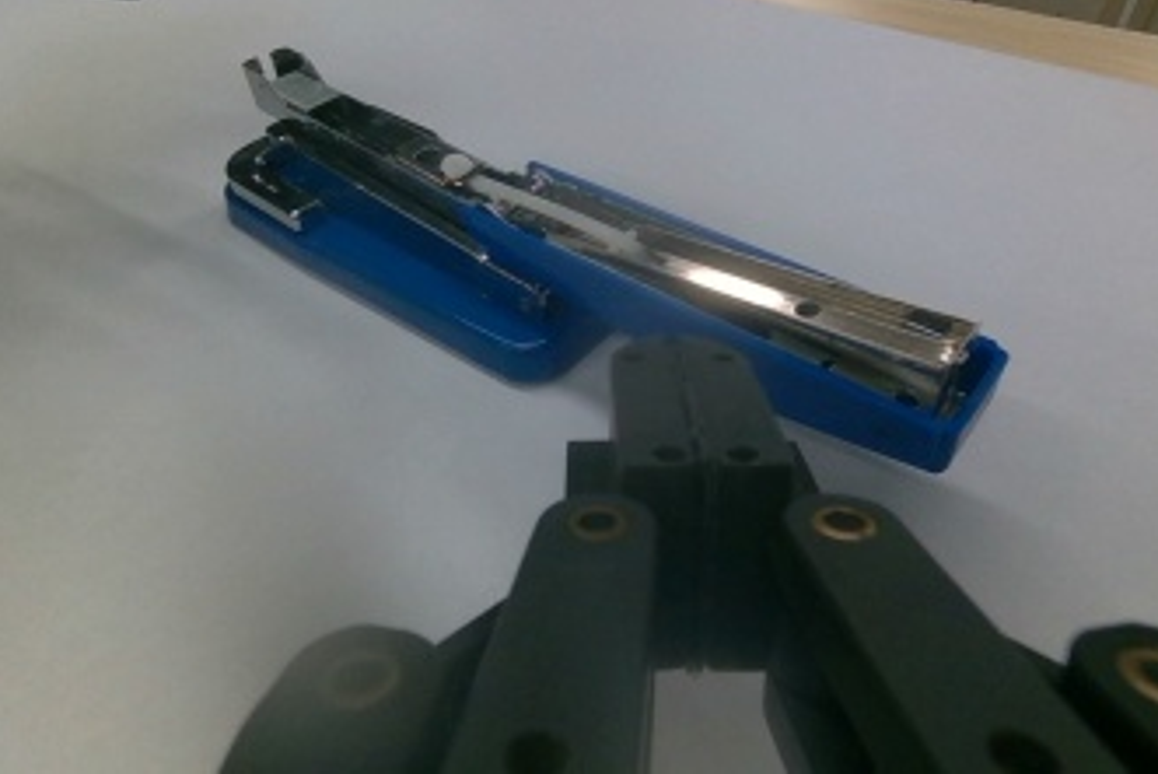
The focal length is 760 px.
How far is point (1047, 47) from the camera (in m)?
0.33
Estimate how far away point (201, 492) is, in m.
0.16
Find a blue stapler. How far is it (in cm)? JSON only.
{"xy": [519, 264], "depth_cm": 17.0}
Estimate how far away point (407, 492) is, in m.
0.15
